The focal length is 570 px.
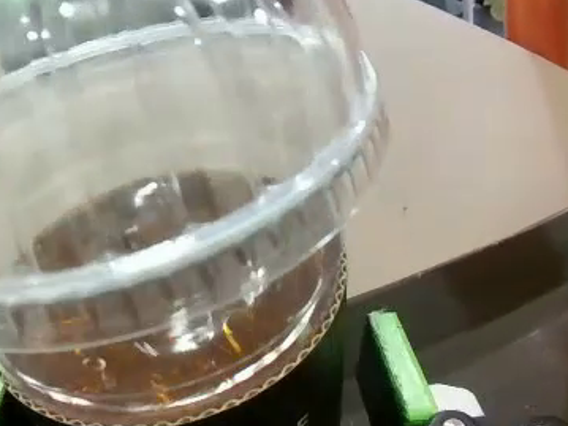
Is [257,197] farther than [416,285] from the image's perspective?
No

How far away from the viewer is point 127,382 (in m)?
0.086

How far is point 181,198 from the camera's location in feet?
0.261

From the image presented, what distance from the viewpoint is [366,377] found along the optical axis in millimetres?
134

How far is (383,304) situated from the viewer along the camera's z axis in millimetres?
223

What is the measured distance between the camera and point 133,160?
0.261 ft

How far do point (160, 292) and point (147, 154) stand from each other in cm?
2.0

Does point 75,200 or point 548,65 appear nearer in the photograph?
point 75,200

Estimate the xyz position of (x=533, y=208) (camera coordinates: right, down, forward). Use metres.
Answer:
(0.135, -0.001, 0.291)

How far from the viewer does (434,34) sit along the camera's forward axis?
0.509m

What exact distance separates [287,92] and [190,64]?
0.59 inches

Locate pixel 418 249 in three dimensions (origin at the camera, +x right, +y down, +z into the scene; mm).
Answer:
(67, 19, 282)

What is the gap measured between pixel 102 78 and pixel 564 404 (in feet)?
0.655

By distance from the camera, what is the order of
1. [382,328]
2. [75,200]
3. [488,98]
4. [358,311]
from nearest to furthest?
[75,200] → [382,328] → [358,311] → [488,98]

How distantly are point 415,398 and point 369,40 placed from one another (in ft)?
1.516

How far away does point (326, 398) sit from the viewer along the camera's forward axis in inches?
4.27

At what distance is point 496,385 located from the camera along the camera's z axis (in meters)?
0.208

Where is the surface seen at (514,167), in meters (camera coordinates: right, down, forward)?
(0.138, -0.025, 0.324)

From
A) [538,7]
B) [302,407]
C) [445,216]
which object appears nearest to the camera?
[302,407]

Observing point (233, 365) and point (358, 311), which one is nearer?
point (233, 365)

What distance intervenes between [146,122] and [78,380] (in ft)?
0.140

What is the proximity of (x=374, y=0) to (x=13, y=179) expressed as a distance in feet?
1.996

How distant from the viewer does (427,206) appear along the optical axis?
1.012 feet
